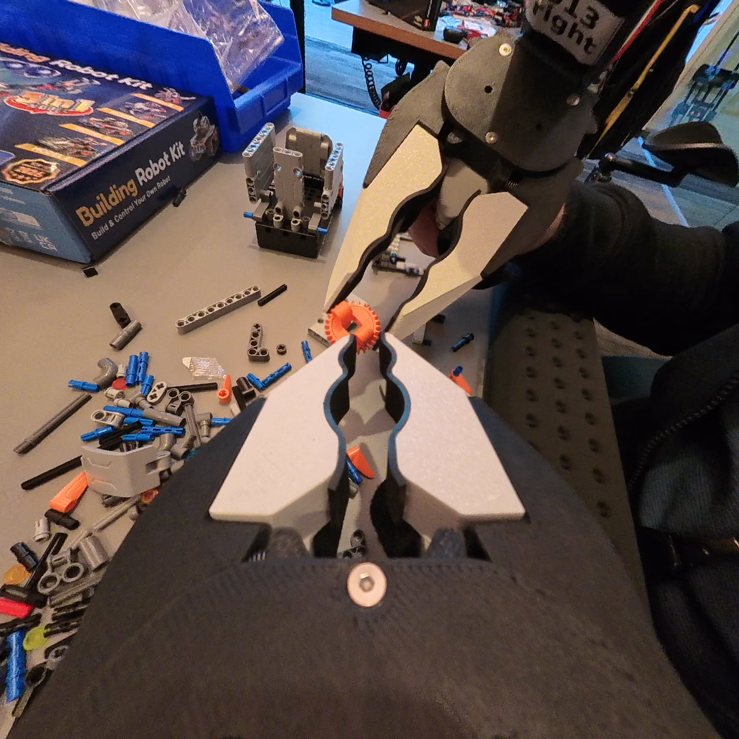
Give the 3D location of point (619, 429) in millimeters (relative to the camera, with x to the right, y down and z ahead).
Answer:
(210, 51, 261)

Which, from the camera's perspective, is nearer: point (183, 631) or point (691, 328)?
point (183, 631)

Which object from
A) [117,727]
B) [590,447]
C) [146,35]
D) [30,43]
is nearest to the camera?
[117,727]

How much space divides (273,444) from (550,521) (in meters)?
0.064

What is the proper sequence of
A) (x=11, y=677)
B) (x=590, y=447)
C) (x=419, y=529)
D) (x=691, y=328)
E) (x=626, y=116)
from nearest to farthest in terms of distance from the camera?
(x=419, y=529), (x=11, y=677), (x=590, y=447), (x=691, y=328), (x=626, y=116)

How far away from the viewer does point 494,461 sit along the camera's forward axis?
0.074m

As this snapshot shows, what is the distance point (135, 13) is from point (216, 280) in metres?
0.303

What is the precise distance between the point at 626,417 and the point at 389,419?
0.684 ft

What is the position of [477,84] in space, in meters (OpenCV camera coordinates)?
(0.052, -0.137, 0.149)

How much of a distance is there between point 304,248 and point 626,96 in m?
1.872

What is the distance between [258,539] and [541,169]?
7.39 inches

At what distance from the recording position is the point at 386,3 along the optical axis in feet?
4.082

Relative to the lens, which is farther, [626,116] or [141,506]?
[626,116]

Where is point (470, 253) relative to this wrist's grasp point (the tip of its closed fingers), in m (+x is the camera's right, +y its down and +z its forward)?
(0.050, -0.042, 0.002)

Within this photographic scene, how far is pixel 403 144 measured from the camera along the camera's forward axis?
155mm

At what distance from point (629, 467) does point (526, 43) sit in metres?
0.266

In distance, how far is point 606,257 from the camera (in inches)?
10.22

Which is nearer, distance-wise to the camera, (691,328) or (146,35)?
(691,328)

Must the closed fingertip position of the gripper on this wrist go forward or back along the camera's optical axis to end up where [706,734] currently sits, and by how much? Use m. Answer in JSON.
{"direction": "back", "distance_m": 0.113}

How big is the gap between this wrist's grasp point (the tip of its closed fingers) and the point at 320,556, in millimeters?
122

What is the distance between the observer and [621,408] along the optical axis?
0.285m

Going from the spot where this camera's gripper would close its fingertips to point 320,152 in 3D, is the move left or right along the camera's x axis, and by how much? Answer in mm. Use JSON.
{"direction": "left", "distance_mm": 49}

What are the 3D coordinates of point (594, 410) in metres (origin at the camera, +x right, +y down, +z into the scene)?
(0.168, 0.031, 0.233)

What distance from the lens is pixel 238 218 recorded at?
322mm

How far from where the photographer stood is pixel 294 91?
45.7 cm

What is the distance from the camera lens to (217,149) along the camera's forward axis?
36.8cm

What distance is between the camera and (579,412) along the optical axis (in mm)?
230
